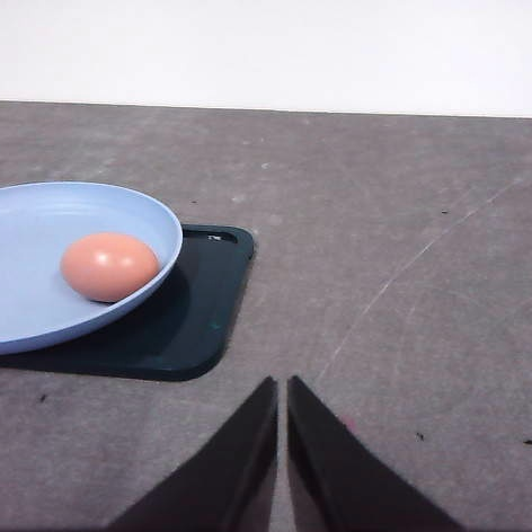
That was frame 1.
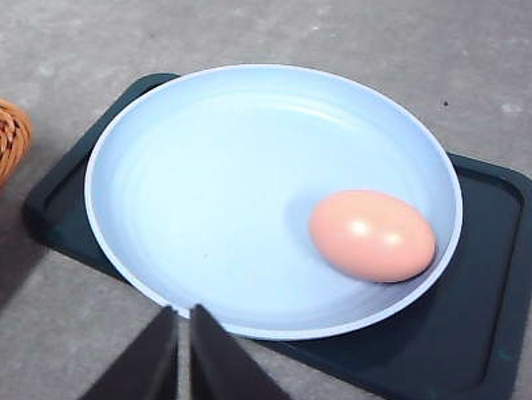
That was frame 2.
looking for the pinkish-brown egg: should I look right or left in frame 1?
Left
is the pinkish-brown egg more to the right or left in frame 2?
Right
